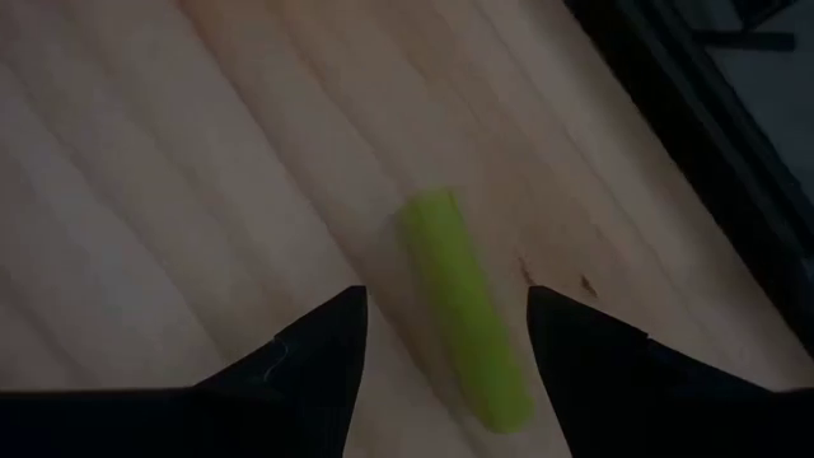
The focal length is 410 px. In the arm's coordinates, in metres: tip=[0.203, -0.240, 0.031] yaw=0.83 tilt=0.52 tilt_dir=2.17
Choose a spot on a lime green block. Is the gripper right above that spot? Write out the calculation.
Lime green block: pixel (430, 220)
Spot straight below the gripper: (423, 298)
Error right in the image ≈ 0.000 m
Error up in the image ≈ 0.026 m
Image right, in the arm's axes = (cos(yaw), sin(yaw)) = (cos(0.83), sin(0.83)) = (0.675, 0.738)
Image up, in the arm's axes = (-sin(yaw), cos(yaw)) = (-0.738, 0.675)
Move = error right × image right + error up × image up = 0.000 × (0.675, 0.738) + 0.026 × (-0.738, 0.675) = (-0.019, 0.018) m
Target = tip + move = (0.203, -0.240) + (-0.019, 0.018) = (0.184, -0.222) m
Length of the move = √((-0.019)² + 0.018²) = 0.026 m
Lined up (within 0.02 m)? 0.026 ≥ 0.02, so no
